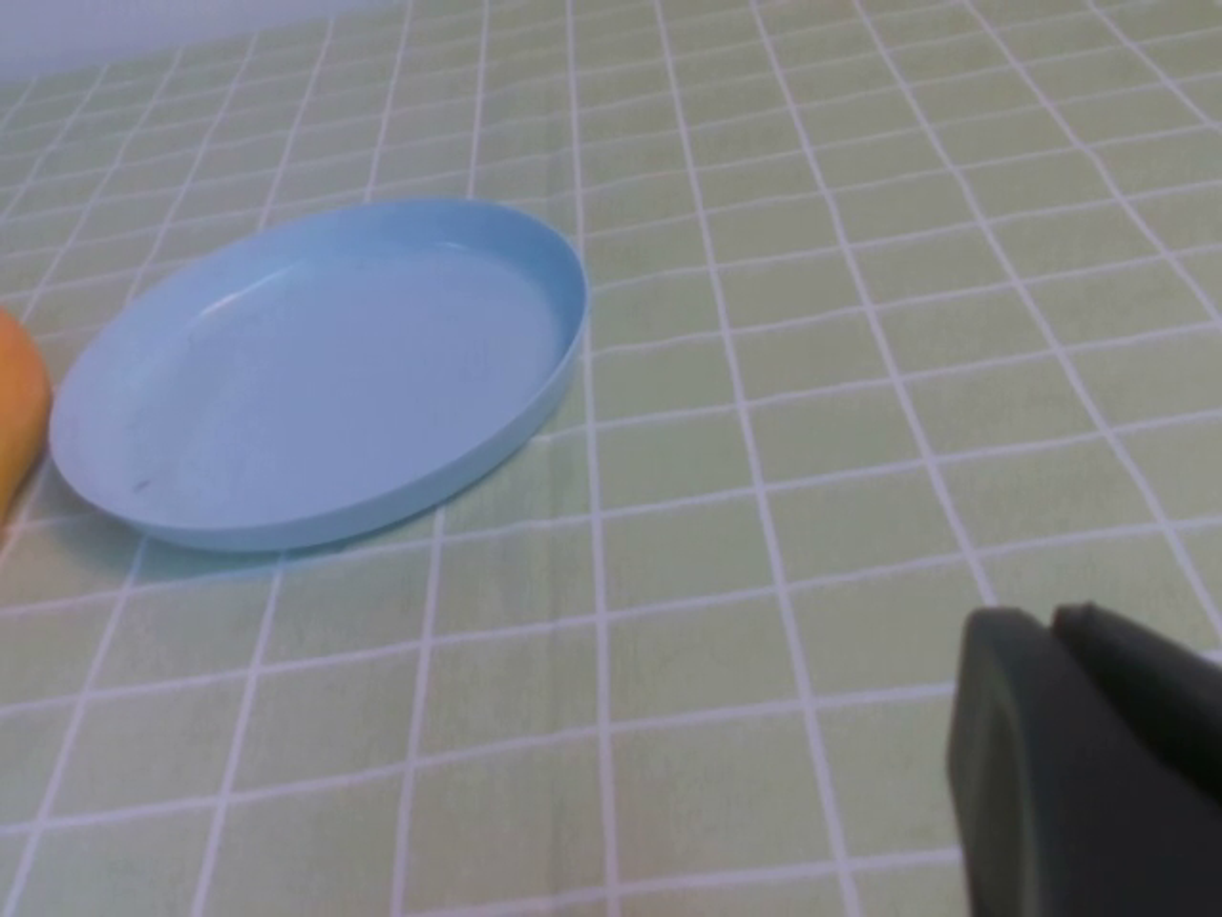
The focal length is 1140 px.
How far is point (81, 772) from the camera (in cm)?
28.8
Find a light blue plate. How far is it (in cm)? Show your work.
Location: (323, 363)
Endpoints: (56, 468), (587, 291)
Size in the image = √((587 − 56)² + (468 − 291)²) = 560 px
Actual size ≈ 18.0 cm
Distance = focal length × actual size / size in the image = 1140 × 18.0 / 560 = 36.6 cm
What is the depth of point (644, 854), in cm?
25.2
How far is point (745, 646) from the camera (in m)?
0.29
